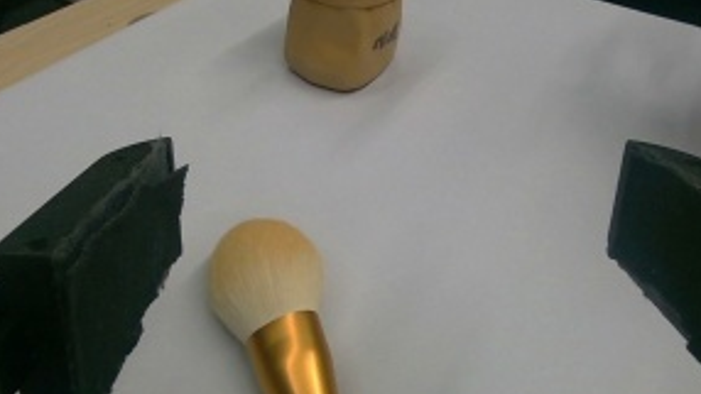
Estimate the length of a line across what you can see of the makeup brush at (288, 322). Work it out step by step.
True size ≈ 3.5 cm
Edges: (230, 330), (320, 319)
Apparent size = sqrt((320 - 230)^2 + (330 - 319)^2) = 91 px
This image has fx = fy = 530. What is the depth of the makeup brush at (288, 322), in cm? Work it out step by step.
Distance = focal length * true size / apparent size = 530 * 3.5 / 91 = 20.4 cm
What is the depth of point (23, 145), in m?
0.29
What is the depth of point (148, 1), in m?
0.47
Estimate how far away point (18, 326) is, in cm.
6.0
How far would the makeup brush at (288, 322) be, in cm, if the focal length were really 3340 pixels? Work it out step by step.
Distance = focal length * true size / apparent size = 3340 * 3.5 / 91 = 128.5 cm
